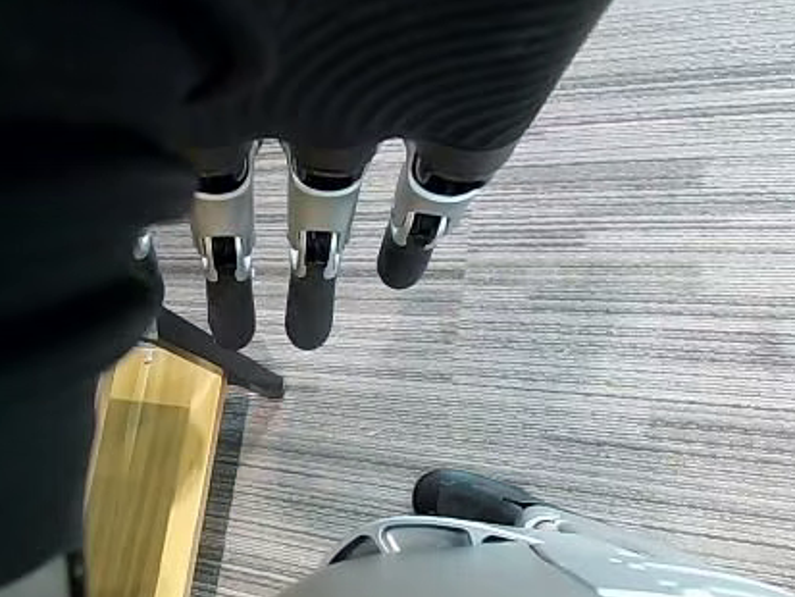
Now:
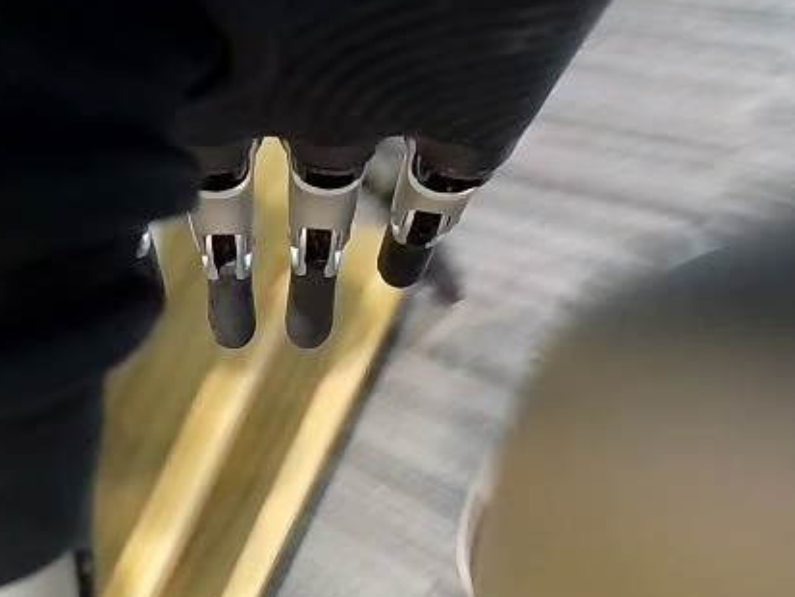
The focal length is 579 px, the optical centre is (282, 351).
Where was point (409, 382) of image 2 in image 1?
[238, 495]
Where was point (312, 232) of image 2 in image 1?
on the gripper
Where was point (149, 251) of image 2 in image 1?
on the gripper
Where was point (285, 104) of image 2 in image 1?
on the gripper
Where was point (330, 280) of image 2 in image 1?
on the gripper
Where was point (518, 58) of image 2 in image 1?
on the gripper
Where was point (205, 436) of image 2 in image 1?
out of view
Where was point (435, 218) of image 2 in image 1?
on the gripper
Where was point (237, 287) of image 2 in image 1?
on the gripper
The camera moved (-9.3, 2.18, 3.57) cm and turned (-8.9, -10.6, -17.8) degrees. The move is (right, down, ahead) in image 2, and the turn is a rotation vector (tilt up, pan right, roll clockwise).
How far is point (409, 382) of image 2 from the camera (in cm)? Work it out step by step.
Same point in image 1: (238, 495)
Lens distortion: small
Without the rotation = (238, 495) rotated by (8.9, 10.6, 17.8) degrees = (316, 400)
Parallax in x = 316 − 409 = -93 px
Pixels from centre = 316 − 282 = 34 px
Depth = (focal length × move right − pixels from centre × move ahead) ÷ parallax = (579 × (-9.3) − 34 × 3.57) ÷ (-93) = (-5384.7 − 121.38) ÷ (-93) = -5506.08 ÷ (-93) = 59.2 cm
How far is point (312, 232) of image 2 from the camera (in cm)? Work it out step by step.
Same point in image 1: it moves with the camera, so can't triangulate
Depth ≈ 13.6 cm
